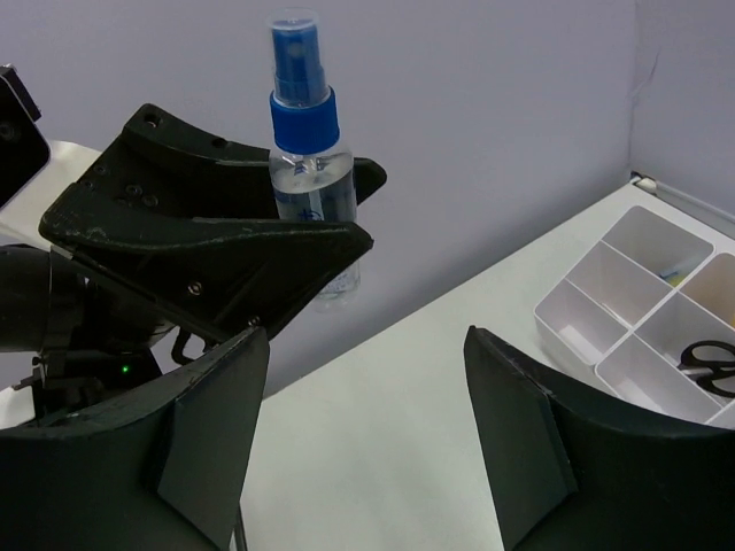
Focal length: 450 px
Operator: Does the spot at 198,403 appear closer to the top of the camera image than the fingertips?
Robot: no
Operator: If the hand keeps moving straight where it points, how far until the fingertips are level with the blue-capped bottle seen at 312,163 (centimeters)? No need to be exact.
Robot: 5 centimeters
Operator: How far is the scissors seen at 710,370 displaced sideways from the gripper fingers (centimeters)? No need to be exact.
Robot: 31 centimeters right
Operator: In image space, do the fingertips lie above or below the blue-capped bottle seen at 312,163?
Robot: below
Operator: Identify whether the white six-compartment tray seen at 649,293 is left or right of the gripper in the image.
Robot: right
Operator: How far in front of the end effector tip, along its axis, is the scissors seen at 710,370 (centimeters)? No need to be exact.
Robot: 12 centimeters
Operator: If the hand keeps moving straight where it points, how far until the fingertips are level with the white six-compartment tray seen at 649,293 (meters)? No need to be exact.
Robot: 0.20 meters
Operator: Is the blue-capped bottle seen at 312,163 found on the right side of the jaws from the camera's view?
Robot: no
